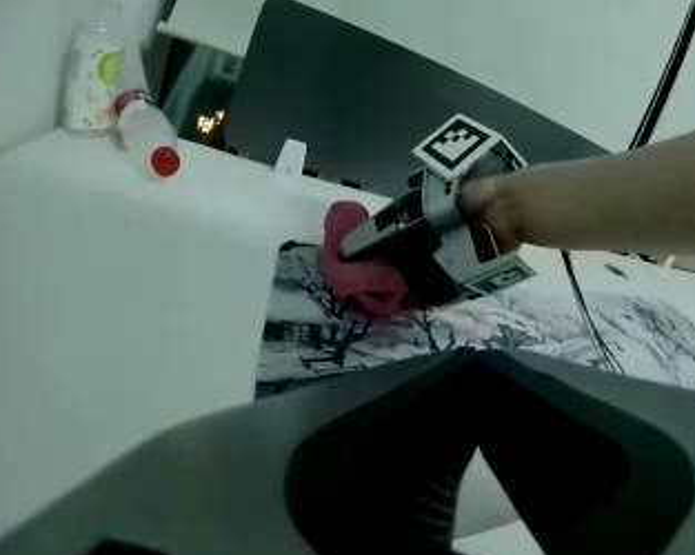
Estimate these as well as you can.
Looking at this photo, what's the depth of pixel (x=447, y=5)?
A: 515 millimetres
B: 289 millimetres
C: 91 millimetres
D: 162 millimetres
A
Looking at this photo, what's the depth of pixel (x=509, y=38)?
A: 271 millimetres
B: 794 millimetres
C: 388 millimetres
D: 555 millimetres
D
Looking at this photo, what's the depth of pixel (x=585, y=49)?
A: 172 millimetres
B: 562 millimetres
C: 379 millimetres
D: 256 millimetres
B
Looking at this photo, what's the depth of pixel (x=669, y=320)?
A: 811 millimetres
B: 263 millimetres
C: 462 millimetres
D: 1423 millimetres
C
Looking at this photo, what's the depth of pixel (x=363, y=305)?
A: 165 millimetres
B: 44 millimetres
C: 320 millimetres
D: 85 millimetres
C
Looking at this photo, what's the depth of pixel (x=627, y=21)?
A: 58 millimetres
B: 502 millimetres
C: 118 millimetres
D: 244 millimetres
B
